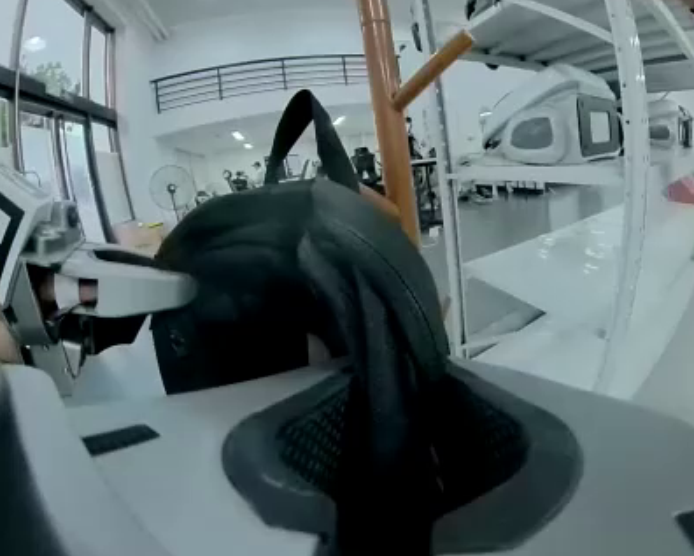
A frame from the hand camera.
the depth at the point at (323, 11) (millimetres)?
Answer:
4041 mm
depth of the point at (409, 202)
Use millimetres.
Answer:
263 mm
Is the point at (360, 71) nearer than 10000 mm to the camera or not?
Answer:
yes
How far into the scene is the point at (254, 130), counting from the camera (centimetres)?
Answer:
504.8 cm
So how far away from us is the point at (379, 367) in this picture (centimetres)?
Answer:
9.0 cm
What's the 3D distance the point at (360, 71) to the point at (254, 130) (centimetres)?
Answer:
267.6 cm
